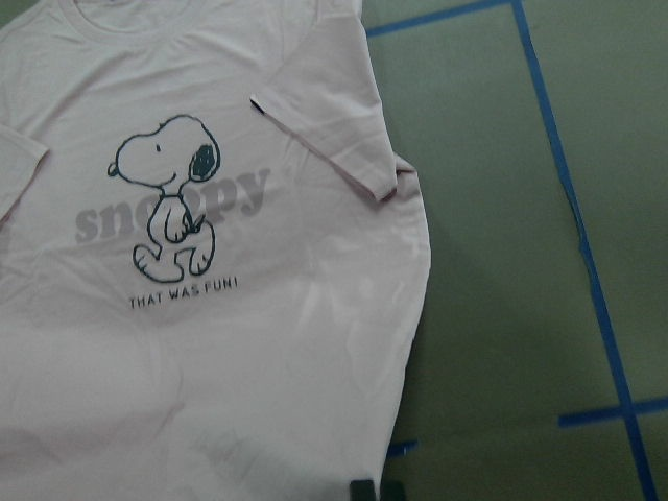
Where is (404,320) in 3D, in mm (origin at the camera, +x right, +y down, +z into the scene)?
(61, 64, 426)

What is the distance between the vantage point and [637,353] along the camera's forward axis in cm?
41.4

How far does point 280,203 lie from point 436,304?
179mm

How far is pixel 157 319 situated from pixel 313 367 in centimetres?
16.5

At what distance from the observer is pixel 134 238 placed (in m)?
0.49

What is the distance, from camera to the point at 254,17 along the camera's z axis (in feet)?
1.69

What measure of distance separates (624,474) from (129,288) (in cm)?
47.7

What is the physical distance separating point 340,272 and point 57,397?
0.30 metres

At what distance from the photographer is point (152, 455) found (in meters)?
0.43

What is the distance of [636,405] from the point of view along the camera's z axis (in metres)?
0.41

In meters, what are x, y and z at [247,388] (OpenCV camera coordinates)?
(-0.079, 0.127, 0.437)

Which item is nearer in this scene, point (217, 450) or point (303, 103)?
point (217, 450)

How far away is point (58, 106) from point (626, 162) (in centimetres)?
58.2

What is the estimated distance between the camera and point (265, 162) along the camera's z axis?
48.7 centimetres

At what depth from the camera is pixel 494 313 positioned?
17.12 inches

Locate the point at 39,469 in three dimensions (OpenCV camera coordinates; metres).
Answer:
(-0.277, 0.206, 0.448)

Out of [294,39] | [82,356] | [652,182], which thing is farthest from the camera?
[294,39]

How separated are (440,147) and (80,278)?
1.256 ft

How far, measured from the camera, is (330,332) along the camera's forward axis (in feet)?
1.45

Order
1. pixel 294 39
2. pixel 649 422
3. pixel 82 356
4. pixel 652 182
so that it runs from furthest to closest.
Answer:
1. pixel 294 39
2. pixel 82 356
3. pixel 652 182
4. pixel 649 422

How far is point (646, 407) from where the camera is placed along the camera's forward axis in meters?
0.41

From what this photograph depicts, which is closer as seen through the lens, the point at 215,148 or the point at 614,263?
the point at 614,263

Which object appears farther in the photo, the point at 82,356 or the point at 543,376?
the point at 82,356
